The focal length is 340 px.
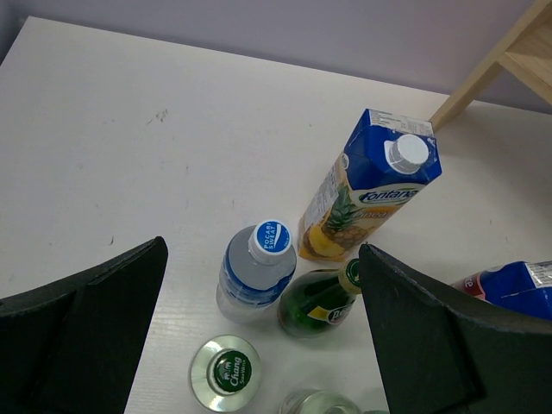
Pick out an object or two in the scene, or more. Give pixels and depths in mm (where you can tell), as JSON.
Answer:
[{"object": "blue-capped water bottle", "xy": [259, 272]}, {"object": "green-capped bottle", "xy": [226, 373], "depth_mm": 236}, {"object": "green glass bottle", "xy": [324, 297]}]

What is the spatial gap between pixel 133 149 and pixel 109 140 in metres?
0.038

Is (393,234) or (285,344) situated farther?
(393,234)

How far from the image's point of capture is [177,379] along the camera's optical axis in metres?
0.373

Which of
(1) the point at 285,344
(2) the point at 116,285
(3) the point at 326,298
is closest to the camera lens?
(2) the point at 116,285

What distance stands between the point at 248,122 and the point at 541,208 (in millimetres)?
552

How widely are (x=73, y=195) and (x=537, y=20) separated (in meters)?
0.613

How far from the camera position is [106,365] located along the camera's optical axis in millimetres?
99

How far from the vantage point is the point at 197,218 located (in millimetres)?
464

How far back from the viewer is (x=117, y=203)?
0.451m

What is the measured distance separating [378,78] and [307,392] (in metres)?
0.584

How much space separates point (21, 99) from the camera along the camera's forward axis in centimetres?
49.0

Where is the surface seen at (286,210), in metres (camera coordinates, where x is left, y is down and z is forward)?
(-0.018, 0.001, 0.499)

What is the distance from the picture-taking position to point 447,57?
627 mm

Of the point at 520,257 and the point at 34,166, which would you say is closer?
the point at 34,166

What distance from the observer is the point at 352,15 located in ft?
1.838

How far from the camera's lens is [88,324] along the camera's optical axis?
0.292 feet

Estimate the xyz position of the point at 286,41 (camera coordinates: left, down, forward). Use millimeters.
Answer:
(-22, -301, 604)
